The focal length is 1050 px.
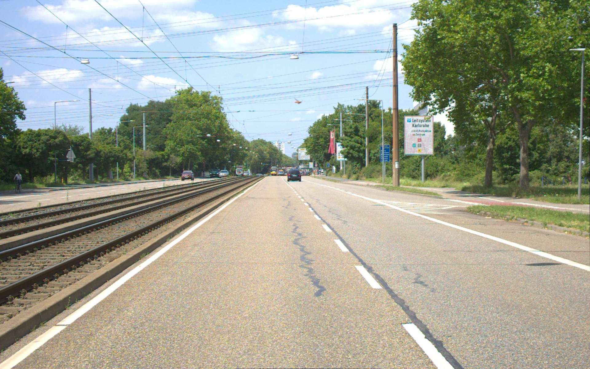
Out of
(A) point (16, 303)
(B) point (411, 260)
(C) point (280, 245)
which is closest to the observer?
(A) point (16, 303)

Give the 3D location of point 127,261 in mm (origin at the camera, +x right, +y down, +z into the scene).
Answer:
(-2754, 1325, 17484)

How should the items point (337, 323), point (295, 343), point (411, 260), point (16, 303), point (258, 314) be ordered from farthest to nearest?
point (411, 260), point (16, 303), point (258, 314), point (337, 323), point (295, 343)

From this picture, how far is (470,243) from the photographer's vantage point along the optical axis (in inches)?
857

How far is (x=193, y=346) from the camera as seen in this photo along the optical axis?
905 cm

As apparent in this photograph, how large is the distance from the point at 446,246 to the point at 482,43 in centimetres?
3104

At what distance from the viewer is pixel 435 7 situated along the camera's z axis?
51929 millimetres

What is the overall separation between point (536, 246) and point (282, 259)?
19.4 feet

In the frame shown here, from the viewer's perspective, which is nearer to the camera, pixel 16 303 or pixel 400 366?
pixel 400 366

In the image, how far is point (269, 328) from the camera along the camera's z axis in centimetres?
999

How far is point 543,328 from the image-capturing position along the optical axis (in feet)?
33.7

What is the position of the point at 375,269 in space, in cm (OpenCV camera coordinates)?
(126, 134, 1598)

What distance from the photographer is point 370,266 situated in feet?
53.7

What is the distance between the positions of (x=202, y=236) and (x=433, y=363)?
587 inches

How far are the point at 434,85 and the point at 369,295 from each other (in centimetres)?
4582

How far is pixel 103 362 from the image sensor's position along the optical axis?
816 cm

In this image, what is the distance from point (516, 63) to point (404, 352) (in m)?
45.1

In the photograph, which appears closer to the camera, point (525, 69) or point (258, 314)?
point (258, 314)

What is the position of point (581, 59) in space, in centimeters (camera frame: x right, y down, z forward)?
(1440, -603, 5256)

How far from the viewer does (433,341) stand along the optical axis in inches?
369

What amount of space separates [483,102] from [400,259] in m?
47.4

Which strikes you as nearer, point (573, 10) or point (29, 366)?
point (29, 366)

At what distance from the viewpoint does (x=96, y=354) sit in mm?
8546
